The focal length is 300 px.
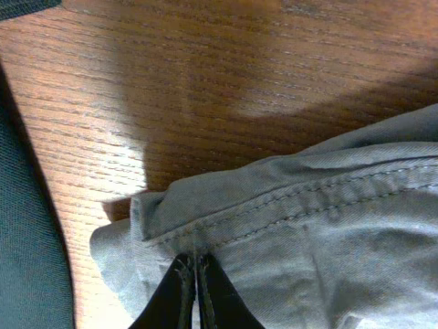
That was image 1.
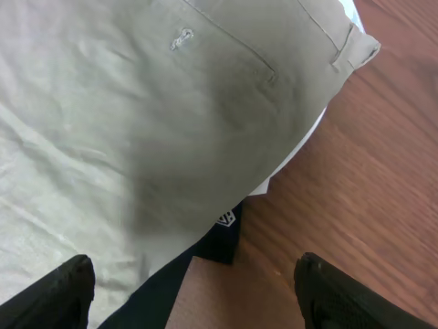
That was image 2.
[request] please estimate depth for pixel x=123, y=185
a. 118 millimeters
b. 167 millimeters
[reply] b
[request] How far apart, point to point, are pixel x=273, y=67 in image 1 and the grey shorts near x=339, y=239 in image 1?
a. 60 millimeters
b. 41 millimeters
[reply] a
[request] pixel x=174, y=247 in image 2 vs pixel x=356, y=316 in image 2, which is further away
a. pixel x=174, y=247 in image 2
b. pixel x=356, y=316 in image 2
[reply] a
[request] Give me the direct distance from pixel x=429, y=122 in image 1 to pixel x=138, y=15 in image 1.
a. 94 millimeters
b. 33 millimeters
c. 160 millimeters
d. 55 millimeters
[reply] a
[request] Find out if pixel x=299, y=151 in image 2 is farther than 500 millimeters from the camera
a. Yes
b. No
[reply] b
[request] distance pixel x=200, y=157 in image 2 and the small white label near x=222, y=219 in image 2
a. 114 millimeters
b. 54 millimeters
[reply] b
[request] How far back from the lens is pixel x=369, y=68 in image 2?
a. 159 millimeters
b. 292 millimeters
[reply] b
